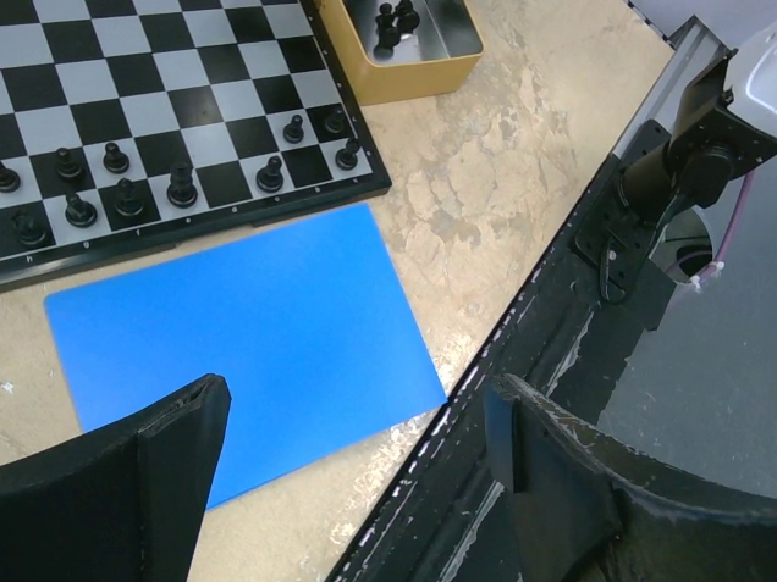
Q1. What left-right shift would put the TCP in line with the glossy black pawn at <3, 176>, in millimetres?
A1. left by 223 mm

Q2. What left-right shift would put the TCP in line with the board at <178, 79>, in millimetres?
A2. left by 144 mm

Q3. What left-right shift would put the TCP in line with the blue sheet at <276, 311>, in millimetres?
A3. left by 70 mm

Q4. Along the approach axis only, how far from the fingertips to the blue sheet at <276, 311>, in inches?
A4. 6 in

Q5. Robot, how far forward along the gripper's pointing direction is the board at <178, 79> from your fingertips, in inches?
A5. 11 in

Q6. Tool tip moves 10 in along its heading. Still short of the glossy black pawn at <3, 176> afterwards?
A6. no

